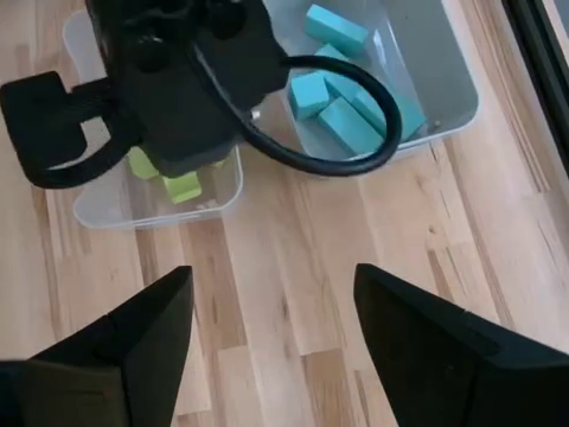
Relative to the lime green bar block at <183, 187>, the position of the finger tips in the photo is lower.
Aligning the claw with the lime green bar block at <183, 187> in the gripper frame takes 0.07 m left and 0.05 m down.
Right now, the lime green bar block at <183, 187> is 0.26 m from the gripper tips.
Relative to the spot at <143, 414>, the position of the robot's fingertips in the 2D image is higher.
